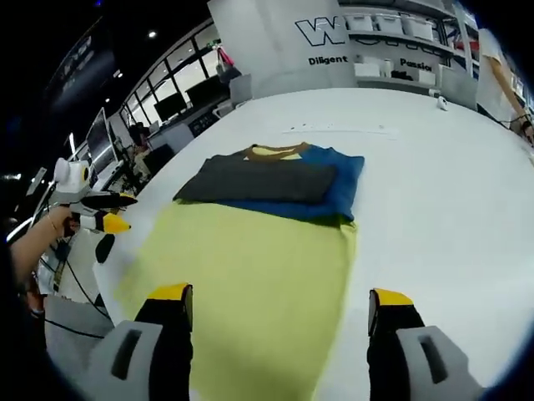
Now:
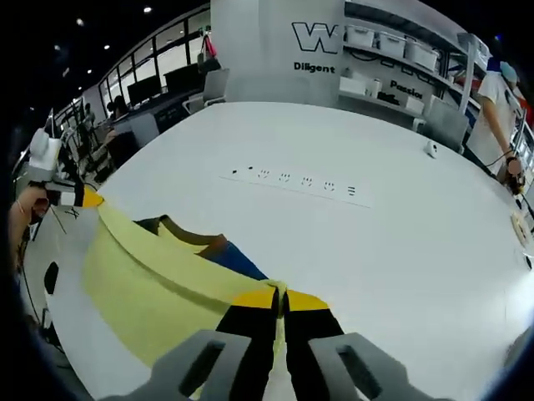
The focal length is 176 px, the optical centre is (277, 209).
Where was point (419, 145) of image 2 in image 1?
[432, 103]
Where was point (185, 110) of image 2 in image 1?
[216, 117]
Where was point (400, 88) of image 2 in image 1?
[410, 65]
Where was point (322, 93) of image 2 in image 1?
[341, 81]
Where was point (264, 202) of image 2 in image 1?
[321, 137]
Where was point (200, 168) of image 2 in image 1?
[262, 132]
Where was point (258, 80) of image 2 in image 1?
[284, 75]
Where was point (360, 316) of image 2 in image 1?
[411, 184]
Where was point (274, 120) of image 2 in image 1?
[309, 100]
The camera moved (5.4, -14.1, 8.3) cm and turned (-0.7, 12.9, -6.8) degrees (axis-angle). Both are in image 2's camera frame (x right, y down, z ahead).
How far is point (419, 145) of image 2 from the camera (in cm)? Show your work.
Match in image 1: (432, 103)
Lens distortion: too large to triangulate
Depth ~ 48.3 cm
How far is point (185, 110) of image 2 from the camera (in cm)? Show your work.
Match in image 1: (216, 117)
Lens distortion: too large to triangulate
Depth ~ 175.7 cm
